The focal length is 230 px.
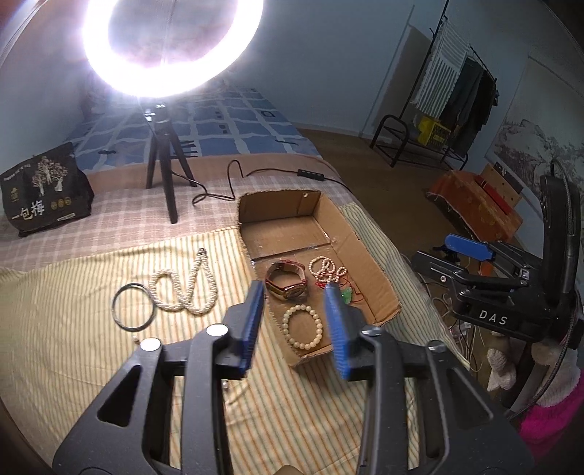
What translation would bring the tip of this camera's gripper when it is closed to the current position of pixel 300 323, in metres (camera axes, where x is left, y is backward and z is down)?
(-0.010, -0.155, 0.090)

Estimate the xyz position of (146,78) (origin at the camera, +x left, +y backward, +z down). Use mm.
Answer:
(209, -213, -216)

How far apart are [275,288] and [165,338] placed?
0.165 m

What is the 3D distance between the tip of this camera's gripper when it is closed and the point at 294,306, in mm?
186

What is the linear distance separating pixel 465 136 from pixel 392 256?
2344 millimetres

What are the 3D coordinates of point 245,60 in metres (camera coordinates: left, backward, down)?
(0.323, -1.184, -1.151)

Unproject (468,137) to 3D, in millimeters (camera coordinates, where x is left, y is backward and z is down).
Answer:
(-1885, -1704, -1000)

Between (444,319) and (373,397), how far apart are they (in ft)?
3.147

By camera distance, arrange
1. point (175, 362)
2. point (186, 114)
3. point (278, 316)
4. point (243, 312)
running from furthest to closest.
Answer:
point (186, 114)
point (278, 316)
point (243, 312)
point (175, 362)

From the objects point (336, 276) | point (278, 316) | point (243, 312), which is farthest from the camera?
point (336, 276)

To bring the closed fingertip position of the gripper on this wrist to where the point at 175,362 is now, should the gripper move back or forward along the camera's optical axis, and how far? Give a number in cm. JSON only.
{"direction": "back", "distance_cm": 6.9}

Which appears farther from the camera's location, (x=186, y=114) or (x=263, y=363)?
(x=186, y=114)

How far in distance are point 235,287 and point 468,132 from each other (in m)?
2.615

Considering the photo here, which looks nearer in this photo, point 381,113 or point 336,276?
point 336,276

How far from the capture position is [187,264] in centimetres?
30.8

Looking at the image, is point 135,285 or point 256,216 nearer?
point 135,285

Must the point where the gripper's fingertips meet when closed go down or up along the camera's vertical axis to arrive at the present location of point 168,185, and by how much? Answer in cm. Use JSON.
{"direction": "up", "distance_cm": 11.2}

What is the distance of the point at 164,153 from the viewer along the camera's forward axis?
310mm

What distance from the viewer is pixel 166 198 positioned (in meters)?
0.348

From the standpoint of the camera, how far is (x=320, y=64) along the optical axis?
1370mm

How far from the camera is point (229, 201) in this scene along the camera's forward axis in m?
0.431

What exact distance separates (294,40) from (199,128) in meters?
1.145

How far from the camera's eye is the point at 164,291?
0.879ft

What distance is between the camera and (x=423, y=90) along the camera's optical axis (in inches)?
52.39

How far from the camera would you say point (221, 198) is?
0.430m

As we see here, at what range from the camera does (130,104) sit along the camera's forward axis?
707 millimetres

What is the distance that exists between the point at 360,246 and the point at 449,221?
145.1 centimetres
